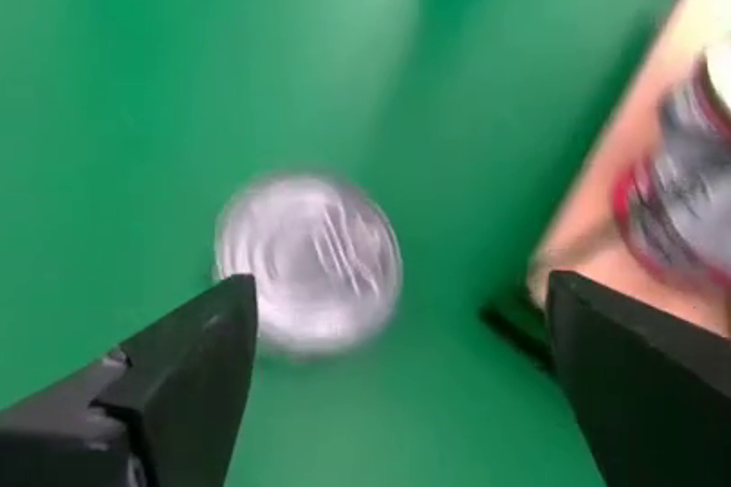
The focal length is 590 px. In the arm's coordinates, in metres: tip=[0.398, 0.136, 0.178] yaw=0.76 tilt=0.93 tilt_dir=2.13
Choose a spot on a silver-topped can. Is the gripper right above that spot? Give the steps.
Silver-topped can: pixel (304, 228)
Going straight down, the gripper lands at: (268, 440)
Gap right in the picture ≈ 0.006 m
Gap up in the picture ≈ 0.087 m
Picture right, in the arm's axes = (cos(yaw), sin(yaw)) = (cos(0.76), sin(0.76)) = (0.725, 0.689)
Picture up, in the arm's axes = (-sin(yaw), cos(yaw)) = (-0.689, 0.725)
Move = gap right · picture right + gap up · picture up = 0.006 · (0.725, 0.689) + 0.087 · (-0.689, 0.725) = (-0.056, 0.067) m
Target = tip + move = (0.398, 0.136) + (-0.056, 0.067) = (0.342, 0.203) m
Length of the move = √((-0.056)² + 0.067²) = 0.087 m
Lined up (within 0.02 m)? 0.087 ≥ 0.02, so no
